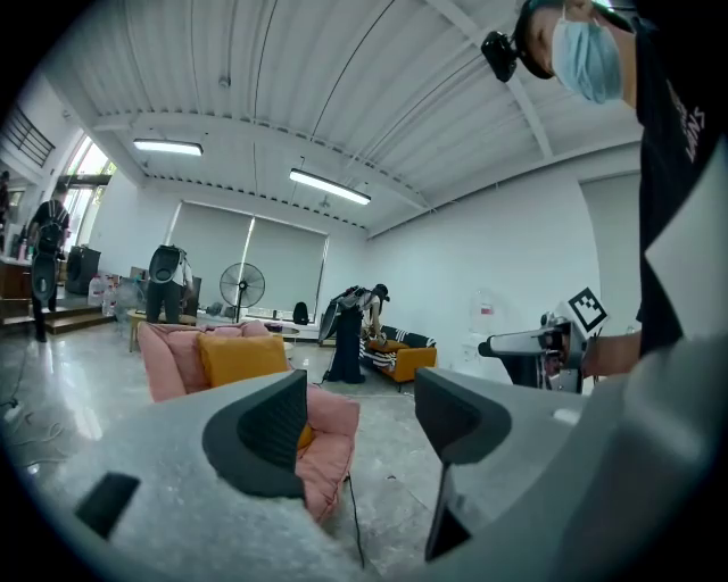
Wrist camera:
Work out how far the point at 322,305 is from the pillow at 239,355. Give it in feet. A rough figure will do. Say it as you would aloud.

eleven feet

At what distance from the camera does the pillow at 239,355 appear in feet? A rough figure will do. Say it as you would aloud.

two feet

The point at 412,237 — depth in feet? A rough figure will do. Say it as you would aloud.

ten feet

